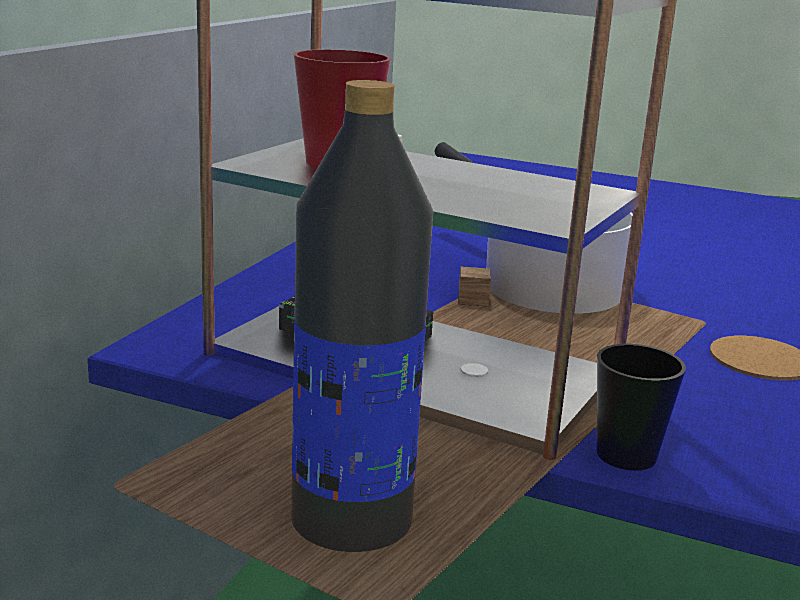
> Estimate depth: the coin at pixel (x=474, y=369).
937 millimetres
> The spot at pixel (x=567, y=409) — depth?
875 millimetres
> I need to know if the coaster at pixel (x=758, y=357) is closer than 2000 millimetres to the camera. Write 1 for yes and 0 for no.
1
> What depth would a depth sensor at the camera report for the spot at pixel (x=287, y=582)?
1647 millimetres
